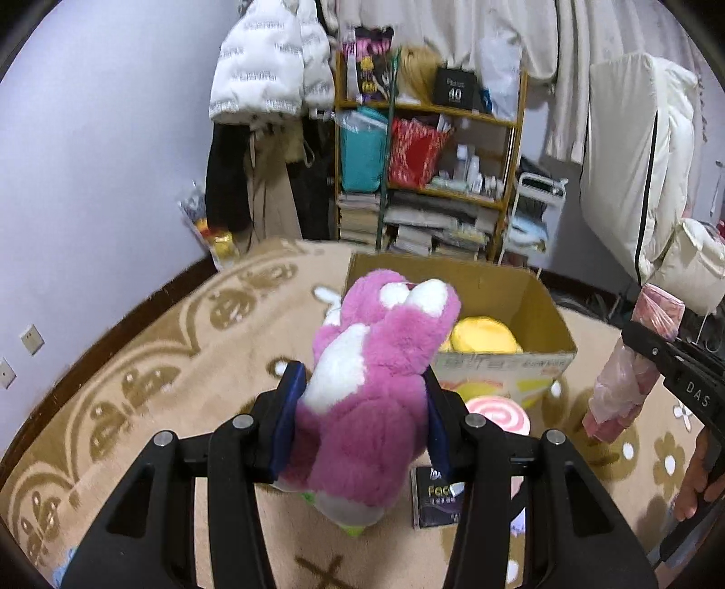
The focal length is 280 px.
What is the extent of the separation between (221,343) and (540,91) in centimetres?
140.0

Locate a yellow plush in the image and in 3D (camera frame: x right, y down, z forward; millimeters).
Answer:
[485, 334], at (155, 47, 315)

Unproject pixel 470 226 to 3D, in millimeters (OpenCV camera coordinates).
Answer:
(461, -285, 1064)

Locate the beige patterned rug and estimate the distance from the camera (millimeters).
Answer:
(181, 407), 262 millimeters

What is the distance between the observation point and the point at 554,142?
77.5cm

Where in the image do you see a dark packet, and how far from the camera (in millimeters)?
[435, 497], 192 millimeters

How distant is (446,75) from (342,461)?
1.09m

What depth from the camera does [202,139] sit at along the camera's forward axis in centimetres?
93.7

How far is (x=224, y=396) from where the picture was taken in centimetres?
28.0

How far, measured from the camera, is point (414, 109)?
32.63 inches

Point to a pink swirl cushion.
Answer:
(499, 413)

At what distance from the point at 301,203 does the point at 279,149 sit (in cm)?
27.1

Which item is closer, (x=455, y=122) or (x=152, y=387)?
(x=152, y=387)

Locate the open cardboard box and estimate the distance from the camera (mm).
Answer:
(534, 299), 310 mm

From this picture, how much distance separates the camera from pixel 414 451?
0.08 meters

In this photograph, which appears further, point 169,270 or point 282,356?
point 169,270

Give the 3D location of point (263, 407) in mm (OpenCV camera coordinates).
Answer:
(-30, 36, 81)

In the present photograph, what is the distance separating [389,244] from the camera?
3.843 ft

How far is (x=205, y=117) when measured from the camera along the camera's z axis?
0.89 meters

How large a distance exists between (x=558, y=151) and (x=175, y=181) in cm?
155.0

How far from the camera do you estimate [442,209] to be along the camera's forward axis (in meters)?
1.07
